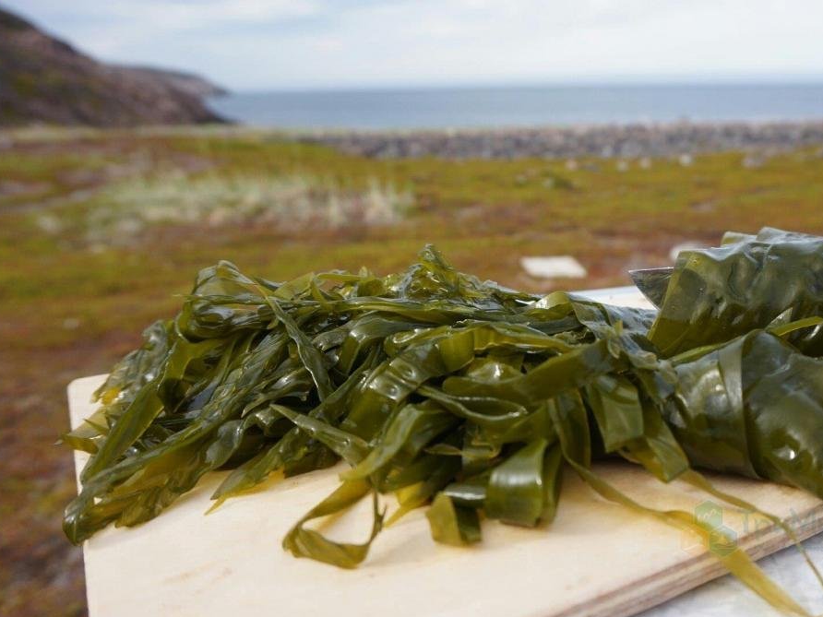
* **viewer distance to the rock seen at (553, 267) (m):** 4.67
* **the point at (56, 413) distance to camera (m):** 3.41
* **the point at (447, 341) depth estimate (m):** 1.55
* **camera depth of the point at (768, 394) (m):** 1.48
